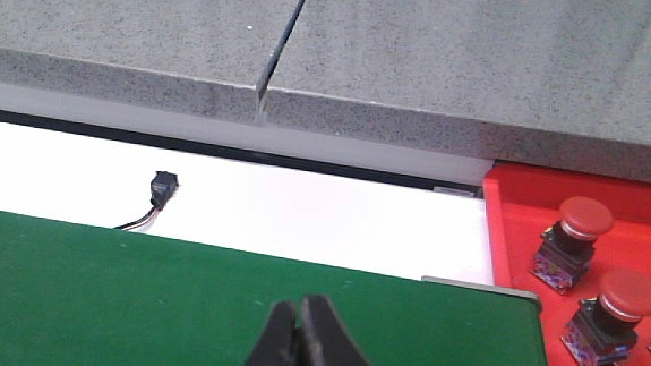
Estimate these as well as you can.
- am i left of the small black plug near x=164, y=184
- No
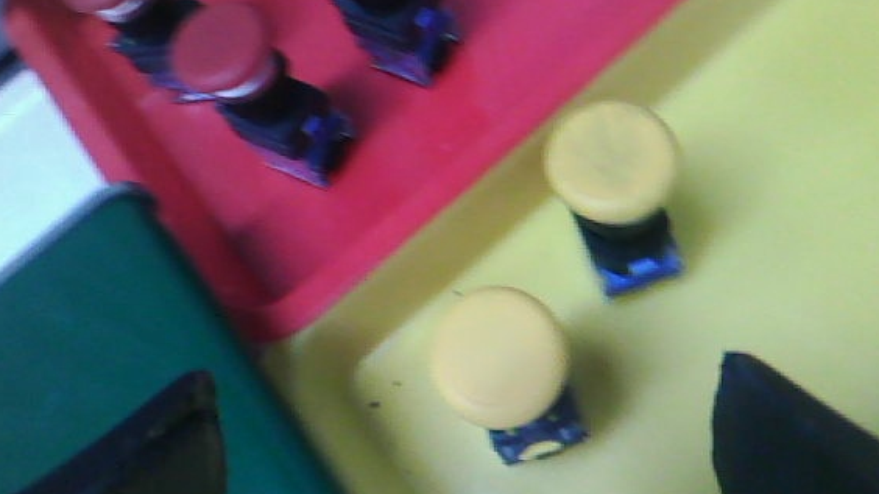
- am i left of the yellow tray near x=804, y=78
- Yes
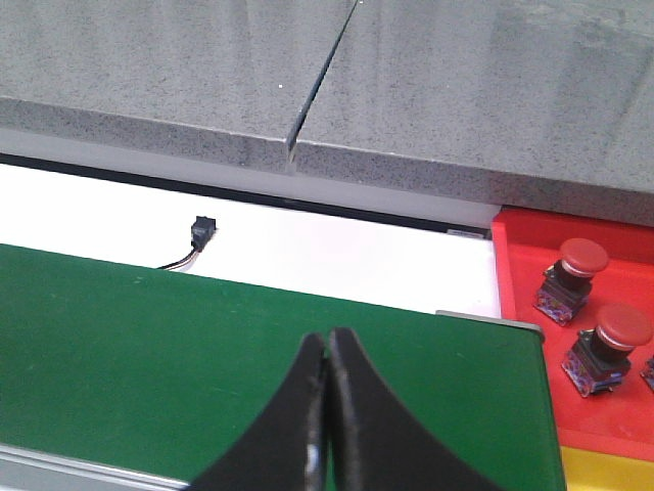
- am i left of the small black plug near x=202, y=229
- No
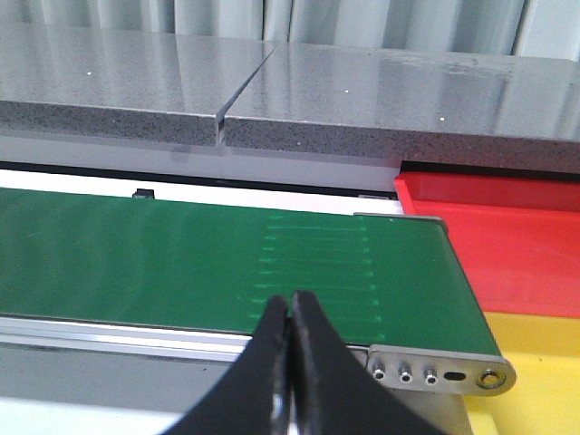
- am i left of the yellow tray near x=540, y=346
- Yes
